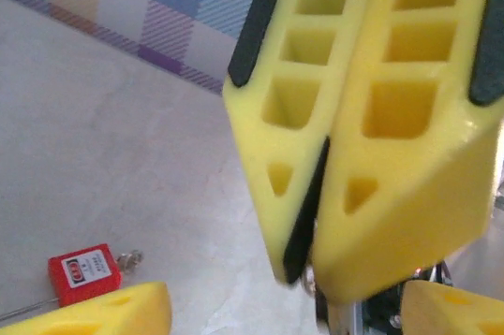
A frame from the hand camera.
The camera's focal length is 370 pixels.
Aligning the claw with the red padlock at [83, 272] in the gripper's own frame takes 159 mm left and 135 mm down.
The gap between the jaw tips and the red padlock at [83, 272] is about 261 mm.
